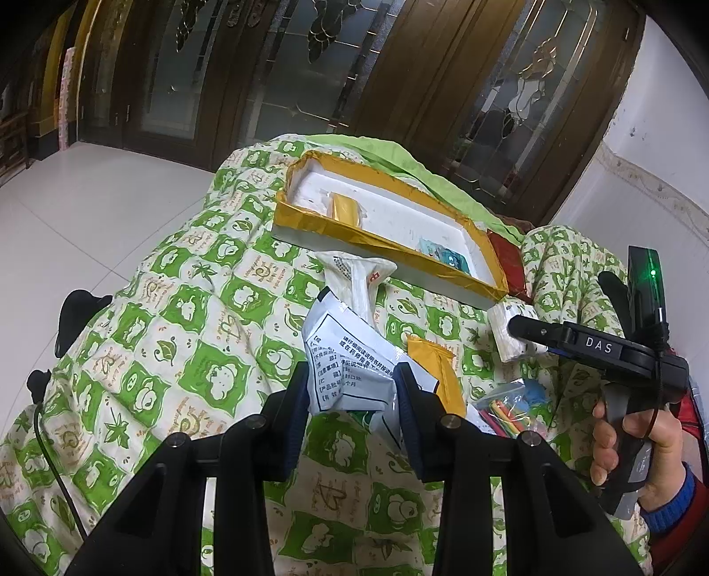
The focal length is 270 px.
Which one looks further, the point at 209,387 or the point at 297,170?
the point at 297,170

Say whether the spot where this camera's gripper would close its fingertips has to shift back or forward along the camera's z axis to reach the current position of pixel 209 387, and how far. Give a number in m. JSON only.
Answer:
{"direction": "forward", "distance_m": 0.020}

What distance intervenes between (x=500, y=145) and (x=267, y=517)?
1269 mm

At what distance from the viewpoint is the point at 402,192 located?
41.0 cm

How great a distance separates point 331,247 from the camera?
271mm

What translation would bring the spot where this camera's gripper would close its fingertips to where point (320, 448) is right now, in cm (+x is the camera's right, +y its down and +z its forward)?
(-2.1, 6.3, 2.7)

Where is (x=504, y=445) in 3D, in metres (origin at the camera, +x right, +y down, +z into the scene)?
(0.045, 0.044, 0.064)

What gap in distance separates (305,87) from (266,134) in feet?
0.97

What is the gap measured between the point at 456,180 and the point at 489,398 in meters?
1.08

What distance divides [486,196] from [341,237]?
107.3cm

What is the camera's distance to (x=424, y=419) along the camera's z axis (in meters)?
0.08

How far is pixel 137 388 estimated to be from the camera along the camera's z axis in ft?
0.44

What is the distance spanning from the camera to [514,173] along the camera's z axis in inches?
37.16

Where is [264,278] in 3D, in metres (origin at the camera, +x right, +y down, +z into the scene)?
(-0.077, -0.017, 0.229)

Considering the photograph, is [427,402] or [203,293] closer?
[427,402]

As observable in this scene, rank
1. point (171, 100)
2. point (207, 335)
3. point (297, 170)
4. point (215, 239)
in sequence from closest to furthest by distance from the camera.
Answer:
1. point (207, 335)
2. point (215, 239)
3. point (297, 170)
4. point (171, 100)

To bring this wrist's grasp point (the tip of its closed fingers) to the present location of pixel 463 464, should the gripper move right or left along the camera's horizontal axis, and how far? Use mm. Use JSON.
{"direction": "right", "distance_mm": 29}

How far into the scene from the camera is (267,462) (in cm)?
6.2

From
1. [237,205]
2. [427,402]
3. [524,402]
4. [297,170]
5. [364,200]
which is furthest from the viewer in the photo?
[364,200]

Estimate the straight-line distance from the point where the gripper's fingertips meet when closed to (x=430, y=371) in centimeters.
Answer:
9.6

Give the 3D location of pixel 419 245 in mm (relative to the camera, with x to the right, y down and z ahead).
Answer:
(84, -67, 333)

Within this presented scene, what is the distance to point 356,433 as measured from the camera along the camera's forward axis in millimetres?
175

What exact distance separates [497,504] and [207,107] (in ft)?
5.30

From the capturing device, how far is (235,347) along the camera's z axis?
0.17 metres

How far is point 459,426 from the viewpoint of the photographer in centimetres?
7.3

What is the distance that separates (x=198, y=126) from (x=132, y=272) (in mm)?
876

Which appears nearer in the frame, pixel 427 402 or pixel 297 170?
pixel 427 402
